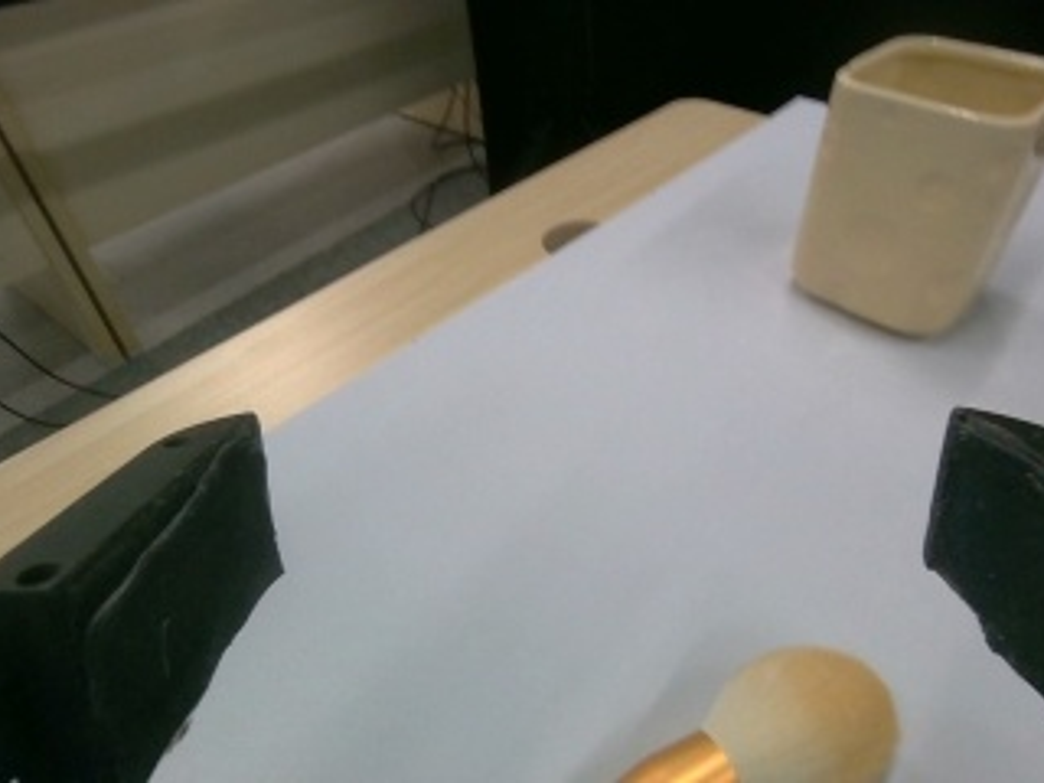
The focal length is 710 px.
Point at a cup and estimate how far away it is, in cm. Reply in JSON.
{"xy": [947, 112], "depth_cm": 27.0}
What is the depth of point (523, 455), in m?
0.294
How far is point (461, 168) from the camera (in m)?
1.995
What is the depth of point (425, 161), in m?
1.893
